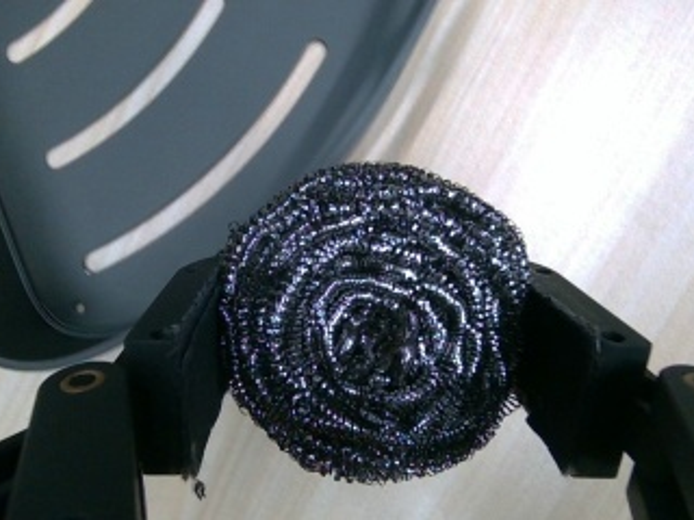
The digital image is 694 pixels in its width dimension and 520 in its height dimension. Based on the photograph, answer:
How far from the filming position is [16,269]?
165 mm

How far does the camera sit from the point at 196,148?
0.551 feet

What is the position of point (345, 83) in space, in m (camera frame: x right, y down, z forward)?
(-0.001, -0.063, 0.167)

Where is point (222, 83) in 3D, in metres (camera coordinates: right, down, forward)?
(-0.045, -0.064, 0.167)

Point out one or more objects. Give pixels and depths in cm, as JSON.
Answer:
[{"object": "slotted black quarter-round metal shelf", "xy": [24, 131], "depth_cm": 16.6}]

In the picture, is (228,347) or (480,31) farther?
(480,31)

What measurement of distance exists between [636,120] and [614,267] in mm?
53

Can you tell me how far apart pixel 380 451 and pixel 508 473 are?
125 mm

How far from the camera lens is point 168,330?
6.9cm

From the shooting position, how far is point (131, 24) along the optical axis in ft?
0.540

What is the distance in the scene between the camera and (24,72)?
0.164 metres

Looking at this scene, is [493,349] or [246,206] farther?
[246,206]

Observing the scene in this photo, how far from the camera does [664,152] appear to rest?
17.3 centimetres

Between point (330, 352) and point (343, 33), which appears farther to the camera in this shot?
point (343, 33)

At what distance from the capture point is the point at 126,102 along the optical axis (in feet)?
0.545

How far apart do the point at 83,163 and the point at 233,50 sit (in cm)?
6.9

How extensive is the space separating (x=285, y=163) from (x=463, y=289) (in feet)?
0.345

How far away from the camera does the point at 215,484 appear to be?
17.7cm
